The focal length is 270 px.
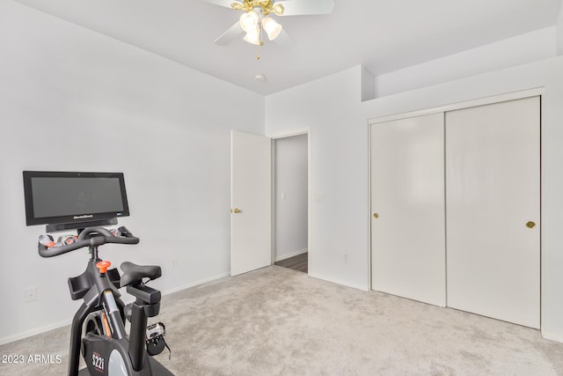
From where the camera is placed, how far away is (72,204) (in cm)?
194

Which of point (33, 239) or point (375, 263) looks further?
point (375, 263)

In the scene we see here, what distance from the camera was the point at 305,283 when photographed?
3473 mm

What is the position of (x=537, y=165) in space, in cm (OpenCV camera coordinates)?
(217, -19, 231)

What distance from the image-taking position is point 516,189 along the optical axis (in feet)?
7.91

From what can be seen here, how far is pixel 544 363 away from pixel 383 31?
2.93m

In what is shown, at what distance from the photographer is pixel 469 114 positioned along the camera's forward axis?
263cm

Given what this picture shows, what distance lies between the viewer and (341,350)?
2.04m

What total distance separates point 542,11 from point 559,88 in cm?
73

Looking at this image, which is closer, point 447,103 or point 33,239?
point 33,239

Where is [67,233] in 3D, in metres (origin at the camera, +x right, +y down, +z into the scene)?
(-1.89, 0.40, 2.40)

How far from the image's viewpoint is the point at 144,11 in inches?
90.0

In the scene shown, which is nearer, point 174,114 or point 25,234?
point 25,234

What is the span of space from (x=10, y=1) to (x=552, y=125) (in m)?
4.44

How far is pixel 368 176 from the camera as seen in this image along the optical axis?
327cm

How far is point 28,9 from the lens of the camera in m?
2.25

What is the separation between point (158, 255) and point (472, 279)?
326cm

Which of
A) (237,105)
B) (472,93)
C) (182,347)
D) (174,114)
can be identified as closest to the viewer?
(182,347)

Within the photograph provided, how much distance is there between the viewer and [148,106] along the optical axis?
3.00 metres

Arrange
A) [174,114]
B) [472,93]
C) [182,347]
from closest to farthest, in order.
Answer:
1. [182,347]
2. [472,93]
3. [174,114]

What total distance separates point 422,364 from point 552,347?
109cm

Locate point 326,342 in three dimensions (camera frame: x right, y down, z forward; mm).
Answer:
(356, 1218, 2143)

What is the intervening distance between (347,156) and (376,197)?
635 mm
